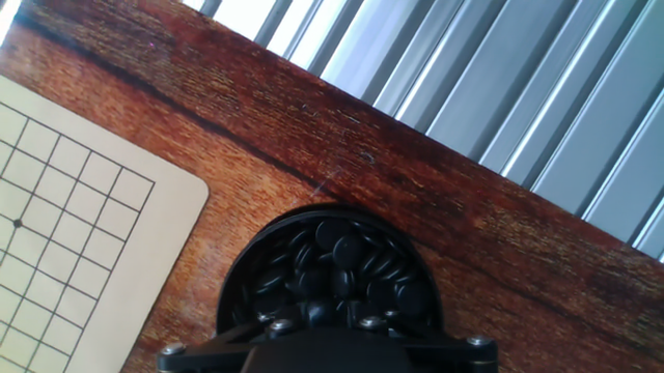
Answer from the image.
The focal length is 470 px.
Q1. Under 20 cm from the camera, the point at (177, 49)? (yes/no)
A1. no

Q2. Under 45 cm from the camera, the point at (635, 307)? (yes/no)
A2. yes

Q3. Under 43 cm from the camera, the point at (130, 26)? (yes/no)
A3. yes

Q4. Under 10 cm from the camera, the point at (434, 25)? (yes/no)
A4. no

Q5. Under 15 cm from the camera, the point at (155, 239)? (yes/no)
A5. no

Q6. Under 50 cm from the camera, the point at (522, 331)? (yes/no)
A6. yes

